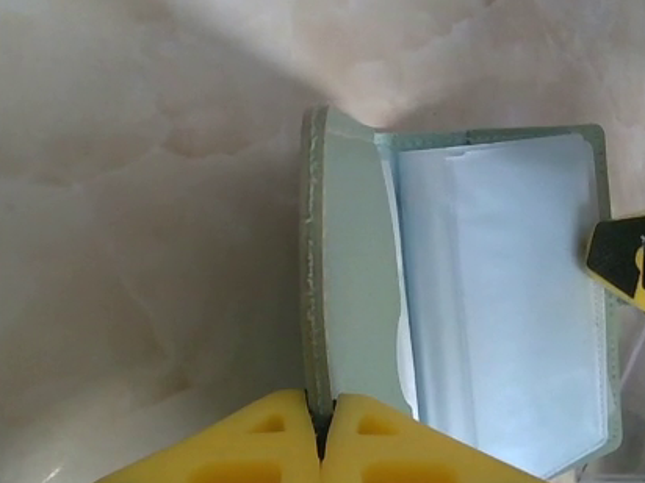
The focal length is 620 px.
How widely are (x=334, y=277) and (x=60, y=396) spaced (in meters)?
0.048

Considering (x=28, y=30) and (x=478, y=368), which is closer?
(x=28, y=30)

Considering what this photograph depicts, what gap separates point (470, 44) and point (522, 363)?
0.094 metres

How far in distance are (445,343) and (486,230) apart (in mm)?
31

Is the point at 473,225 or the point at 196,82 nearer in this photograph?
the point at 196,82

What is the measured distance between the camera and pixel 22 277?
0.312 feet

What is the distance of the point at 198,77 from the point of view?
116 millimetres

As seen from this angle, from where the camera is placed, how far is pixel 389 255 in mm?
141

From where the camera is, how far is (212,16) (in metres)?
0.118

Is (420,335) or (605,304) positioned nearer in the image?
(420,335)

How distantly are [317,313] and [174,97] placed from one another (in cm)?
5.0

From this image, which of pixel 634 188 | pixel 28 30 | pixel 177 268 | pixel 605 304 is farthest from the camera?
pixel 634 188

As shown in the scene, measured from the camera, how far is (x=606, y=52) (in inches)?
10.17

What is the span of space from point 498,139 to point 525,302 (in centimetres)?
4.5

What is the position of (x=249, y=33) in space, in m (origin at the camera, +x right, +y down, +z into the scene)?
(-0.015, -0.043, 0.125)

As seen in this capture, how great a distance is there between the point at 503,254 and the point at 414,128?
0.133ft

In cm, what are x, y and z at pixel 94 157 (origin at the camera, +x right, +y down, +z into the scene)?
(-3.8, -1.4, 10.3)

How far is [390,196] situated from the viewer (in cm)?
14.7

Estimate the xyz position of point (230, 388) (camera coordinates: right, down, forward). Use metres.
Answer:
(-0.018, 0.029, 0.124)

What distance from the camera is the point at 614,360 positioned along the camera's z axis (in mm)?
192

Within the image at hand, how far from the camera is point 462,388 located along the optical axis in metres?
0.159

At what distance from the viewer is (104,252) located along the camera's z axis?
10.4 cm

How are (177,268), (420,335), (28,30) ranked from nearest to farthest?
1. (28,30)
2. (177,268)
3. (420,335)
